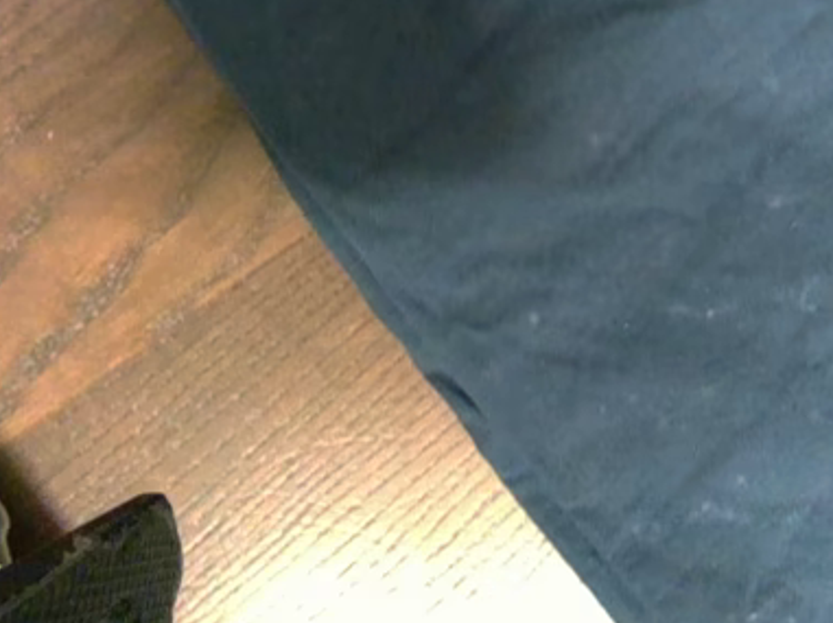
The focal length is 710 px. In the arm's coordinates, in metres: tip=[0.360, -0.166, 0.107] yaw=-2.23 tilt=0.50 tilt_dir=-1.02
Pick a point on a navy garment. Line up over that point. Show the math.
Navy garment: at (768, 228)
Where the gripper would land: (448, 425)
Offset right in the image ≈ 0.094 m
Offset up in the image ≈ 0.058 m
Image right, in the arm's axes = (cos(yaw), sin(yaw)) = (cos(-2.23), sin(-2.23)) = (-0.612, -0.790)
Image up, in the arm's axes = (-sin(yaw), cos(yaw)) = (0.790, -0.612)
Move = offset right × image right + offset up × image up = 0.094 × (-0.612, -0.790) + 0.058 × (0.790, -0.612) = (-0.012, -0.110) m
New position = tip + move = (0.360, -0.166) + (-0.012, -0.110) = (0.348, -0.276) m
Length of the move = √((-0.012)² + (-0.110)²) = 0.111 m
Lined up to begin with (within 0.02 m)? 0.111 ≥ 0.02, so no
